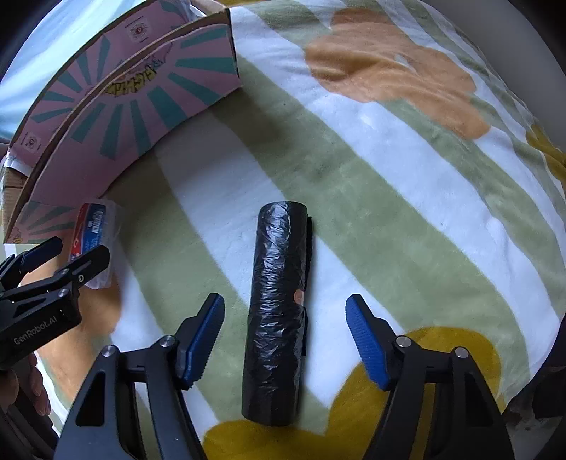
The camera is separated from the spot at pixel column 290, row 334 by 11.6 cm.
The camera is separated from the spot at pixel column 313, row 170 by 16.0 cm.
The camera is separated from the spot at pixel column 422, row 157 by 14.8 cm.
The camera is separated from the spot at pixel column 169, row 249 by 15.2 cm.
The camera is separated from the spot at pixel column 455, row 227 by 12.9 cm.
